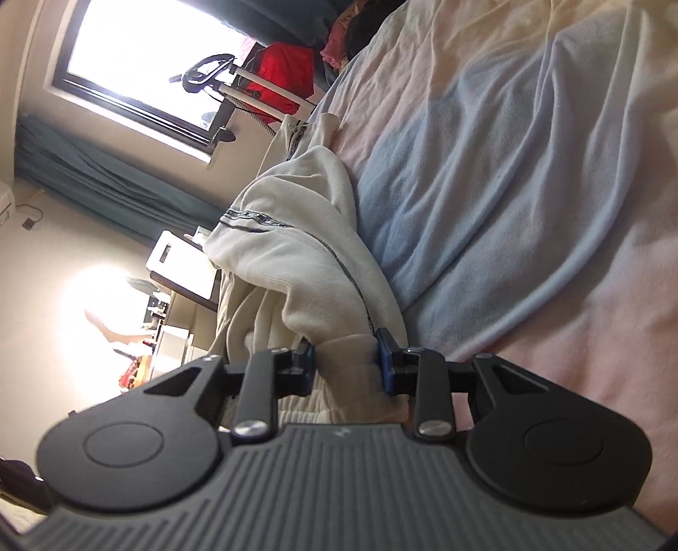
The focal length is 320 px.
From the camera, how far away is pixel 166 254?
4.399 ft

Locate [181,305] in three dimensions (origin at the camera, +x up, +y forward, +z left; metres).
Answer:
(-0.206, 1.368, 0.785)

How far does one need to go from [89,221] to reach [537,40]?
244.0 centimetres

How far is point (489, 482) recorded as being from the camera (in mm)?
39

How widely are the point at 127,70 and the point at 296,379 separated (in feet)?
7.063

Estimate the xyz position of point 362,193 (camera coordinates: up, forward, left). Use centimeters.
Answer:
(6.7, 29.8, -1.7)

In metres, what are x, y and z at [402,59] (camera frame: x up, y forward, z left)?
(0.281, 0.367, -0.080)

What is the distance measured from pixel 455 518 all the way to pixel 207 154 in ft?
6.588

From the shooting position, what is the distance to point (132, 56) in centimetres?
125.1

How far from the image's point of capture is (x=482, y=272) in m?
0.158

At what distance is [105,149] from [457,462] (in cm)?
226.2

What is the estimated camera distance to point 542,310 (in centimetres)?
12.2

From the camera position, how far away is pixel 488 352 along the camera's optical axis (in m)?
0.139

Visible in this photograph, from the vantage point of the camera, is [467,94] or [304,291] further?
[467,94]

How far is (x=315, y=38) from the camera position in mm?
1184

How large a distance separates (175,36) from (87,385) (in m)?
1.939

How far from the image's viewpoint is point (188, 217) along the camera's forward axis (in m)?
1.820

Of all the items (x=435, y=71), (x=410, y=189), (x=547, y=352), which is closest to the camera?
(x=547, y=352)

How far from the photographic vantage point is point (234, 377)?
88 mm

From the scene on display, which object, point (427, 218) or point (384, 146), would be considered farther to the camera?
point (384, 146)

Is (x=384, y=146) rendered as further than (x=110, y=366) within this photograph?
No

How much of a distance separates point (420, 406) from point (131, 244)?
2.304 m

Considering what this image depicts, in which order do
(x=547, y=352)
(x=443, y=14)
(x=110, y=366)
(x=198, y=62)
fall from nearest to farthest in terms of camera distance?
1. (x=547, y=352)
2. (x=443, y=14)
3. (x=198, y=62)
4. (x=110, y=366)
